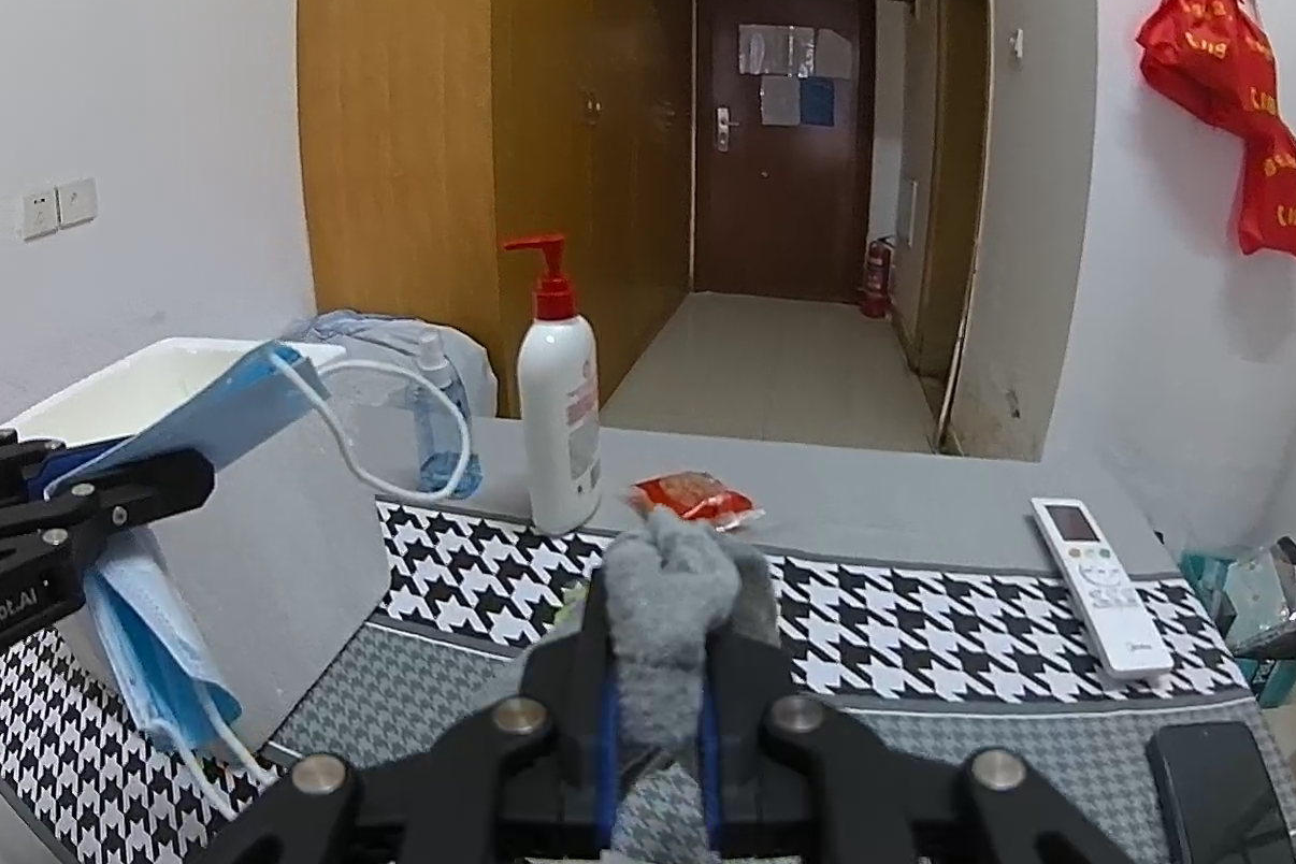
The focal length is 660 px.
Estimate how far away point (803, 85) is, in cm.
331.7
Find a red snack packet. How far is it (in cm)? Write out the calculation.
Position in the image: (692, 493)
Edges: (635, 485), (763, 511)
Apparent size = sqrt((763 - 635)^2 + (511 - 485)^2) = 131 px
Physical size: about 9.4 cm
Distance = focal length * physical size / apparent size = 660 * 9.4 / 131 = 47.4 cm
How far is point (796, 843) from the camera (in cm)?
6.3
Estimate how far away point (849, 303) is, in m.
3.79
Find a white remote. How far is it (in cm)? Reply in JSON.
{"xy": [1127, 644], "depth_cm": 29.6}
